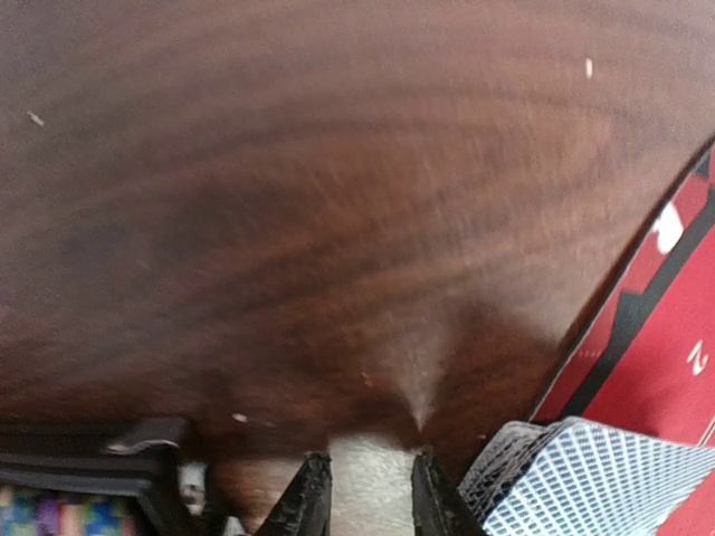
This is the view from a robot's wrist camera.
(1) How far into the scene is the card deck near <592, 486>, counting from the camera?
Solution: I'd say 7.1 centimetres.
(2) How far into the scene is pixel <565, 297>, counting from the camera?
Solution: I'd say 9.8 centimetres.
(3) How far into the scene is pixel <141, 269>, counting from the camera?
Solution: I'd say 8.8 centimetres.
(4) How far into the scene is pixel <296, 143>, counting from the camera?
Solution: I'd say 8.6 centimetres.
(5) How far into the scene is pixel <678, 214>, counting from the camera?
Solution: I'd say 9.5 centimetres.
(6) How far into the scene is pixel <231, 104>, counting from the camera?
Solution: I'd say 8.3 centimetres.
